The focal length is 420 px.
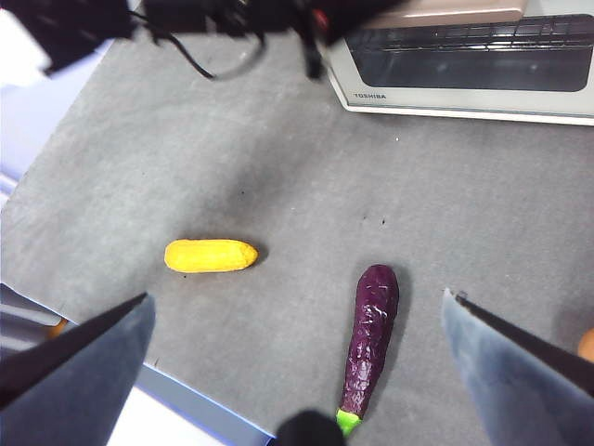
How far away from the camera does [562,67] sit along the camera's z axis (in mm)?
365

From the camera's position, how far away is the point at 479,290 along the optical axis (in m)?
0.408

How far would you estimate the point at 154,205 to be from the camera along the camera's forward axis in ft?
2.146

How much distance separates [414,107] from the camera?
490 millimetres

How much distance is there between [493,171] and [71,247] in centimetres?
63.9

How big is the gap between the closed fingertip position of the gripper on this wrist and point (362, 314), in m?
0.282

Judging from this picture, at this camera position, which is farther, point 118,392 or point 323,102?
point 323,102

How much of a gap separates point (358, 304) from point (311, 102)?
328 mm

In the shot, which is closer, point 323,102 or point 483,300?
point 483,300

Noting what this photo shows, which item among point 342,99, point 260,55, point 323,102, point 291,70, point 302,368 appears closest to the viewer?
point 302,368

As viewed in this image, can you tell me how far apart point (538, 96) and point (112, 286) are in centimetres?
58.8

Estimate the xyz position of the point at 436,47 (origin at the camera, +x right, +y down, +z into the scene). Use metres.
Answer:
(0.127, -0.167, 0.404)

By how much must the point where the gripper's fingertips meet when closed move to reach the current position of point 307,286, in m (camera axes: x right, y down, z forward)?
(0.004, 0.050, 0.352)

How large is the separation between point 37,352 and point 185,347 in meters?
0.457

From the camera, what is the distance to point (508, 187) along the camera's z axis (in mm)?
439

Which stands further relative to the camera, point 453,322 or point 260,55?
point 260,55

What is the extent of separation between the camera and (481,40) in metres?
0.378

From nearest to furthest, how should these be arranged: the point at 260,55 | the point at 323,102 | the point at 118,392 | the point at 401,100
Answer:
the point at 118,392 < the point at 401,100 < the point at 323,102 < the point at 260,55

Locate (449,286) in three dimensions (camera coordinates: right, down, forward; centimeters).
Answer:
(14.6, 6.5, 42.1)

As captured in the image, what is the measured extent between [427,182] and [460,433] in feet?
0.841

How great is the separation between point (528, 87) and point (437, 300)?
8.75 inches

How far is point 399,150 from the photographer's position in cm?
51.4

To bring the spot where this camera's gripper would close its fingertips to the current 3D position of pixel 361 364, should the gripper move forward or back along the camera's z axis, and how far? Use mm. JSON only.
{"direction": "forward", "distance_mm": 255}

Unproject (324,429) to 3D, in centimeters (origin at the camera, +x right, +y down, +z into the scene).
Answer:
(0.6, 6.6, 13.2)

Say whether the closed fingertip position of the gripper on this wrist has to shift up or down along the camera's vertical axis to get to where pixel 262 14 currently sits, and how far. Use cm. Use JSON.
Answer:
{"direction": "up", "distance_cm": 19.5}

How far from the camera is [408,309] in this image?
427mm

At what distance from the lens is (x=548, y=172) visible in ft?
1.408
